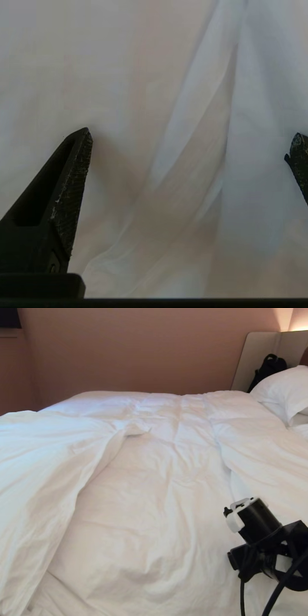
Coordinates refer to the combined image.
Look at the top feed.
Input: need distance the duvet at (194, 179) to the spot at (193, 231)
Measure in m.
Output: approx. 0.027 meters
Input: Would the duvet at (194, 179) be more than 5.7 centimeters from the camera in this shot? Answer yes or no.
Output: yes
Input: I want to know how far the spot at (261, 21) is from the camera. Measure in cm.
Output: approx. 11.4 centimeters
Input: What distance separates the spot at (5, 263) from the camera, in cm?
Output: approx. 6.8 centimeters
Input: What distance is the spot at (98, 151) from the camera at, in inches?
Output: approx. 5.1 inches
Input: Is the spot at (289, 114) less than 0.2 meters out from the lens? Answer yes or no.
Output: yes
